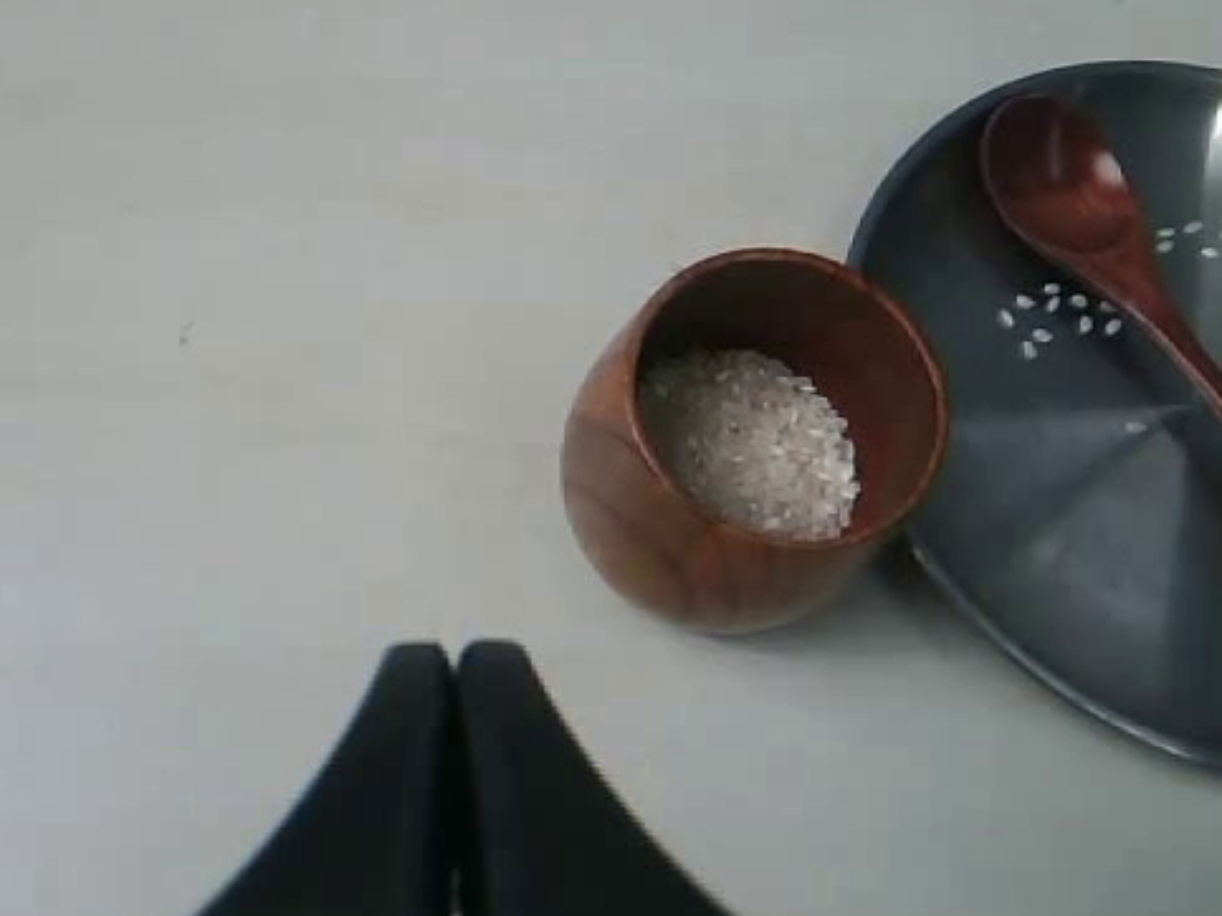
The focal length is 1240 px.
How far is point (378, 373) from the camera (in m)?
0.331
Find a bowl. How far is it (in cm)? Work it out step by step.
Position in the image: (714, 575)
Edge pixels: (614, 589), (881, 295)
Apparent size = √((881 - 614)² + (589 - 295)²) = 397 px
Actual size ≈ 8.7 cm
Distance = focal length × actual size / apparent size = 1240 × 8.7 / 397 = 27.2 cm
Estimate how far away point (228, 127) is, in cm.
35.7
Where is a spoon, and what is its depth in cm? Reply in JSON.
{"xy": [1053, 173], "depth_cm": 35.9}
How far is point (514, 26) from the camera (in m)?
0.378
